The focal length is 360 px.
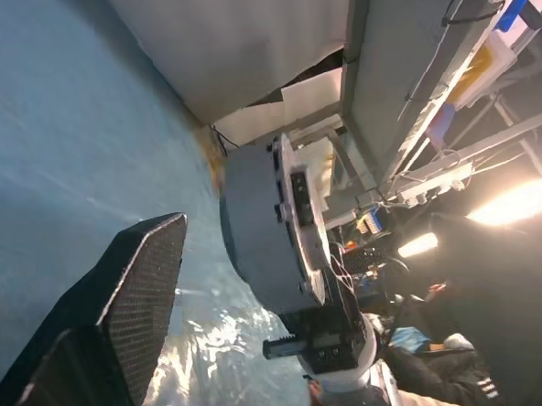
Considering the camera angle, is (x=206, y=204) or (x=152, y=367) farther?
(x=206, y=204)

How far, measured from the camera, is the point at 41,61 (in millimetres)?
282

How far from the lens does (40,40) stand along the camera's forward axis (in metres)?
0.298

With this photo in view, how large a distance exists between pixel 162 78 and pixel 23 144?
0.586m

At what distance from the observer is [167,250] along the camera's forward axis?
0.091m

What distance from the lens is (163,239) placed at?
0.288 ft

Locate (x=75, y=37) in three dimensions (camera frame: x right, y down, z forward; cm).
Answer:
(-21.0, -17.9, 38.1)

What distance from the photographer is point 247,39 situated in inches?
32.56

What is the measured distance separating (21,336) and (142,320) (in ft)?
0.359

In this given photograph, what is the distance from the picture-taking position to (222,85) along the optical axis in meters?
0.933

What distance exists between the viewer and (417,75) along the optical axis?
0.588 meters

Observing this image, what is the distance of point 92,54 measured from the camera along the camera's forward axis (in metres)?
0.408

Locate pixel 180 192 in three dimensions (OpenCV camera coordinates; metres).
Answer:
(-0.118, -0.014, 0.473)

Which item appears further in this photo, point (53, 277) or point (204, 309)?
point (204, 309)

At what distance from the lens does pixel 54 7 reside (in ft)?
1.202

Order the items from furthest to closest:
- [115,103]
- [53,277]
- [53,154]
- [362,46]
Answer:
1. [362,46]
2. [115,103]
3. [53,154]
4. [53,277]

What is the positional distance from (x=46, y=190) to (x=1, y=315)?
0.293ft

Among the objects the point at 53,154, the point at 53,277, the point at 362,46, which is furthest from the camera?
the point at 362,46

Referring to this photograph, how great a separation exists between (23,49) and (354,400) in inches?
15.01

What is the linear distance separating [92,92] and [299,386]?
1.923ft

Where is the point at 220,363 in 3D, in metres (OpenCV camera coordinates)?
(-0.046, 0.147, 0.326)

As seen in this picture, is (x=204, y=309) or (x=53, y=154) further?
(x=204, y=309)
